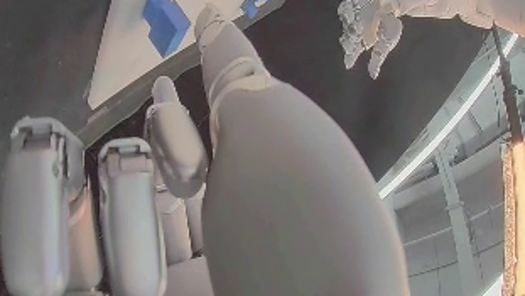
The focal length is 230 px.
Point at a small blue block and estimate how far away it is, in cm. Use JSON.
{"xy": [166, 19], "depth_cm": 11.4}
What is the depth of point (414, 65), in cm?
101.2
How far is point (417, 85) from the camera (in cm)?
104.4
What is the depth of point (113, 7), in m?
0.099
